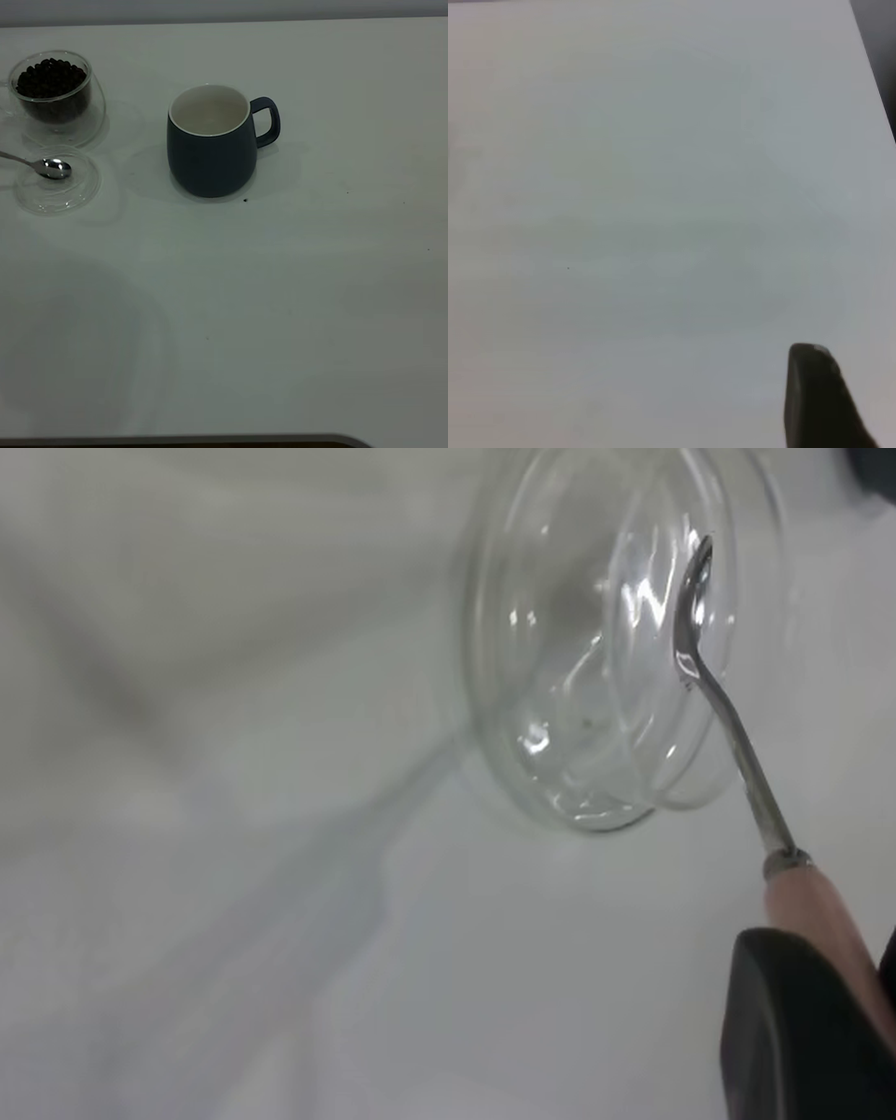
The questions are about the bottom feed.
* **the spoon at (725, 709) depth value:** 26.2 centimetres
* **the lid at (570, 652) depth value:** 20.6 centimetres
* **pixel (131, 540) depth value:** 13.0 centimetres
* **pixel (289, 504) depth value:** 14.8 centimetres
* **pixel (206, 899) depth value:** 14.8 centimetres
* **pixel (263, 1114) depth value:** 16.3 centimetres
